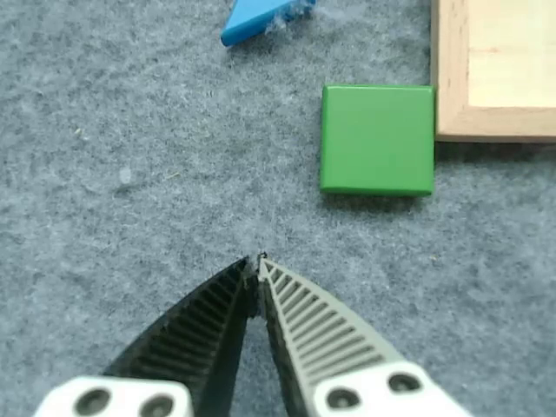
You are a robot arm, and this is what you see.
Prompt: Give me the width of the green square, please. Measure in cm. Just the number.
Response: 3.5

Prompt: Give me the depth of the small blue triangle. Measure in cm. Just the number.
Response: 13.0

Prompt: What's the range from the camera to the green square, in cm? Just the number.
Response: 12.4

